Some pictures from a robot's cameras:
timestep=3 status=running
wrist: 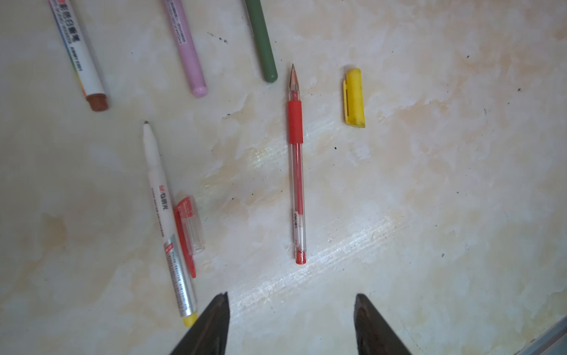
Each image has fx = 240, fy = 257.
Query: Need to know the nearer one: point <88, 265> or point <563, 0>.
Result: point <88, 265>
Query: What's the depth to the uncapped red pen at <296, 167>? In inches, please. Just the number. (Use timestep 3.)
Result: 7.1
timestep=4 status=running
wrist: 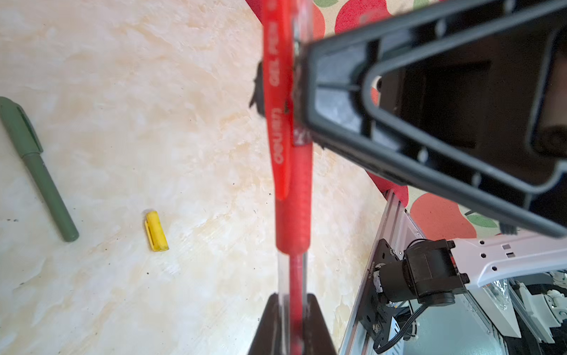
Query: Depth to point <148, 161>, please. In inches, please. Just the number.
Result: 11.5
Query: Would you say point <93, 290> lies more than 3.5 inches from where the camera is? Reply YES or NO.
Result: YES
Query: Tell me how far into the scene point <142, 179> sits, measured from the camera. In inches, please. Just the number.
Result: 11.0
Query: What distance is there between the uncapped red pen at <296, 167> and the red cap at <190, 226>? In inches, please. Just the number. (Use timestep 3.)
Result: 3.4
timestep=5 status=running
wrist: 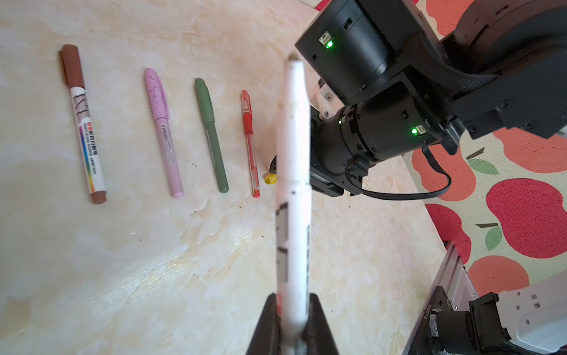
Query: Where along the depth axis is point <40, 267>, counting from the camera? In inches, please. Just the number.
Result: 6.8
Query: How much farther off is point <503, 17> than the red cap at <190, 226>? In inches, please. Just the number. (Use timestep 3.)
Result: 1.6
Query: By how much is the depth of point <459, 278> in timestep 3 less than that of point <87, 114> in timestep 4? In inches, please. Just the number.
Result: 2.2
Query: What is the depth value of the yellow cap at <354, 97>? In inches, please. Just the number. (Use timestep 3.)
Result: 7.0
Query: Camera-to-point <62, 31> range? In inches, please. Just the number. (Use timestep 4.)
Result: 11.5
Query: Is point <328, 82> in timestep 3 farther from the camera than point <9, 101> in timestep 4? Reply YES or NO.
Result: NO
